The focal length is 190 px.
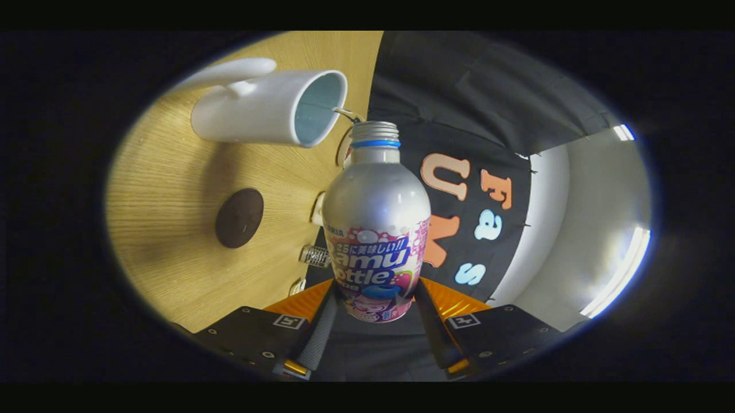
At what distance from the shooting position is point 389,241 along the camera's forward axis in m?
0.093

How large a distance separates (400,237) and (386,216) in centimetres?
1.6

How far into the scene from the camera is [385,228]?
0.090 meters

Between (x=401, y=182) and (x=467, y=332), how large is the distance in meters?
0.093

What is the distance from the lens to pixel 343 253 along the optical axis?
10.2 centimetres

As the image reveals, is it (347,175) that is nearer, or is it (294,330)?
(294,330)

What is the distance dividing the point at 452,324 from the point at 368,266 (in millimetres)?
60

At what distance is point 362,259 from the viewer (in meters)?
0.099

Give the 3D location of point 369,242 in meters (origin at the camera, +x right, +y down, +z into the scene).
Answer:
(-0.002, 0.019, 0.093)

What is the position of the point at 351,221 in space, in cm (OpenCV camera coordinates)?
(-1.1, 0.7, 9.1)

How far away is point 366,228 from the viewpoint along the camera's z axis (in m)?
0.090

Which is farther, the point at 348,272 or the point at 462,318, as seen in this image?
the point at 348,272

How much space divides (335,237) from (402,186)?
49 millimetres

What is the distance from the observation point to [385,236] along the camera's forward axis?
9.2 centimetres

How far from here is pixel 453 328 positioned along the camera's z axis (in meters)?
0.062

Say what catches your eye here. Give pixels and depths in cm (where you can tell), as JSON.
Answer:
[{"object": "bottle", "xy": [376, 229], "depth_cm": 9.0}, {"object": "dark coaster", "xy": [239, 218]}, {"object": "white cup", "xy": [258, 112]}, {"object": "wooden desk", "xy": [172, 229]}]

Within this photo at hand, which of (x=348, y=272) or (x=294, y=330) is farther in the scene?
(x=348, y=272)

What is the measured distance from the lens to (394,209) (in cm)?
8.9
